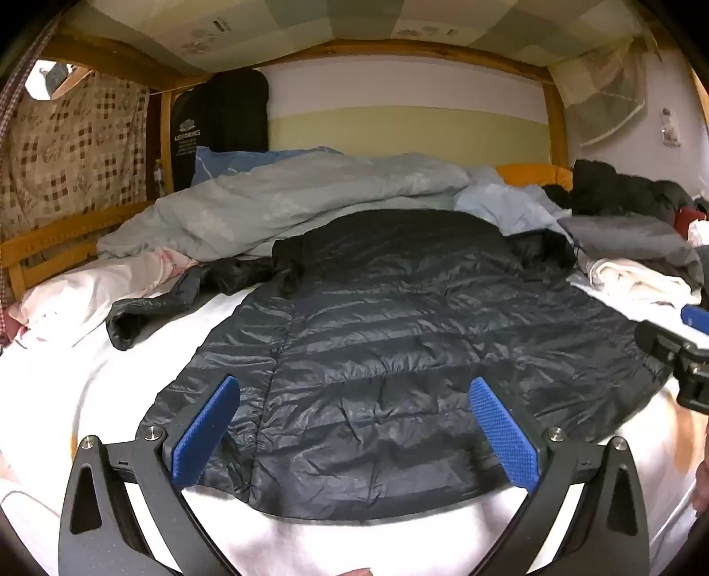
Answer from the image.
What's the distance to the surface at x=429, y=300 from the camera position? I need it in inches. The camera is 14.0 in from the surface at x=429, y=300.
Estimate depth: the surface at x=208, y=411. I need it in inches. It's about 3.1 in away.
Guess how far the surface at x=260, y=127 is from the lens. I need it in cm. 101.9 cm.
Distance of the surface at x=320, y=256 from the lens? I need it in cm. I'd say 59.3 cm.
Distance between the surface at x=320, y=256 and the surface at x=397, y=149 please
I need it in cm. They're about 81.7 cm apart.
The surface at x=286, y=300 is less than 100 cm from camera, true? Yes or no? Yes.
